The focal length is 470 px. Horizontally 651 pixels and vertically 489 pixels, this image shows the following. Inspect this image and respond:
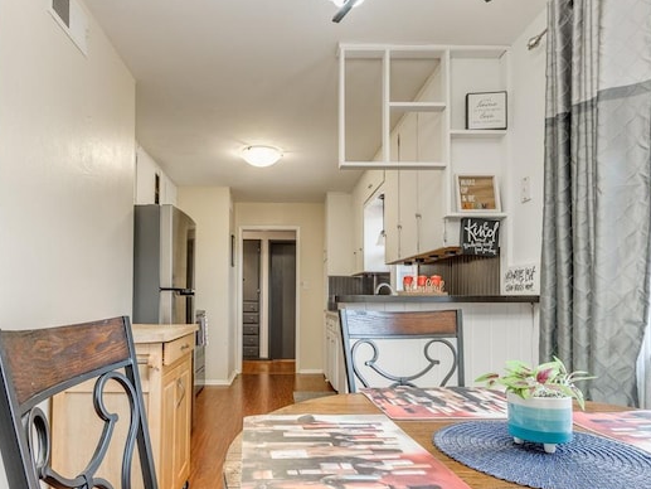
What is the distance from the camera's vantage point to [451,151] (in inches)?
105

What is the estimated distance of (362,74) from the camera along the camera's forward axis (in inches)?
115

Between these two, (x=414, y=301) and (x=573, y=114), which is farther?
(x=414, y=301)

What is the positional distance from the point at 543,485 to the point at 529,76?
223 centimetres

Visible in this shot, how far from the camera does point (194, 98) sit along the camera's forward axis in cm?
330

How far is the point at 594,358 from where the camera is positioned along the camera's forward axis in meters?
1.63

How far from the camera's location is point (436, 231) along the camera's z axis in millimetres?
2824

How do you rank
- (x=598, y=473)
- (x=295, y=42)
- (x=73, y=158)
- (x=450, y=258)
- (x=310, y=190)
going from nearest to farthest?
(x=598, y=473)
(x=73, y=158)
(x=295, y=42)
(x=450, y=258)
(x=310, y=190)

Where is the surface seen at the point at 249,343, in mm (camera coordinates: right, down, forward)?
(-1249, 1643, 7763)

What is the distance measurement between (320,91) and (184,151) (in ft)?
6.15

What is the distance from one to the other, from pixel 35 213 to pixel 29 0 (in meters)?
0.75

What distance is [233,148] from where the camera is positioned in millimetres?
4370

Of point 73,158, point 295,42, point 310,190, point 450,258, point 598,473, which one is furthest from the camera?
point 310,190

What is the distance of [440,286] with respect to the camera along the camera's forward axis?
314 centimetres

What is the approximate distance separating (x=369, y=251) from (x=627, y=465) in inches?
180

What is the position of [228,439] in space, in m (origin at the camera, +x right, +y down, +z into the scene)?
(-0.70, 1.41, 3.38)

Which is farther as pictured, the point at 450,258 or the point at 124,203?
the point at 450,258

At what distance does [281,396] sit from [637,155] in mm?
4168

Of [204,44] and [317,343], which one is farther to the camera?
[317,343]

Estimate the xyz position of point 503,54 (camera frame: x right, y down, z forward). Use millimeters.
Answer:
(998, -1062, 2650)

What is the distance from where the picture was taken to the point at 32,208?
170 cm

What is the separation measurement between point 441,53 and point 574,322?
164 centimetres

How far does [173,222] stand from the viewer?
333 cm
